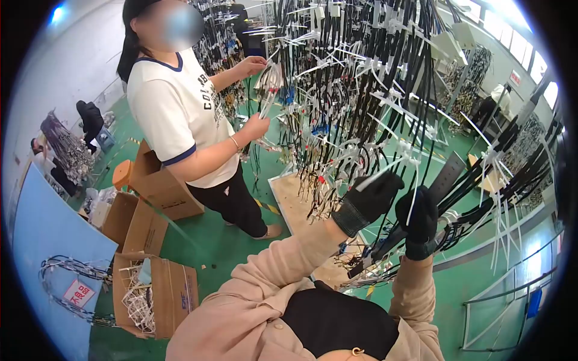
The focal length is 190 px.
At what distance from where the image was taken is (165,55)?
1.244ft

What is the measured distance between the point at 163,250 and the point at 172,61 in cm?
148.2

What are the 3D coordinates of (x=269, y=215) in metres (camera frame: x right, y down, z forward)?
(-0.159, 0.315, 1.581)

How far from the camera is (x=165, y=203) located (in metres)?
1.303

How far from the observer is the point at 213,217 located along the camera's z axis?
1.590 m

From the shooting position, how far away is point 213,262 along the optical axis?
135.9cm

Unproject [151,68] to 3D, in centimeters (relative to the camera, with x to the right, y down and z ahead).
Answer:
(-34.4, -27.8, 31.1)

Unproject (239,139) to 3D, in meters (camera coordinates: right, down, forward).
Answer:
(-0.151, -0.125, 0.564)

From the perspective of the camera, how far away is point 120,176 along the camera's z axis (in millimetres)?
1342

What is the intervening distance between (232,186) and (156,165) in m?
0.929

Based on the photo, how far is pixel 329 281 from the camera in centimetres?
113.3

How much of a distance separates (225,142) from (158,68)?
0.304 m

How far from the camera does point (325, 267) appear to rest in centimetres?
119.5

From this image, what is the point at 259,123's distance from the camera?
620 mm

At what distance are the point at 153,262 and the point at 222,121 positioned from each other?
88.2 cm

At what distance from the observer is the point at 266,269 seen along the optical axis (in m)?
0.283
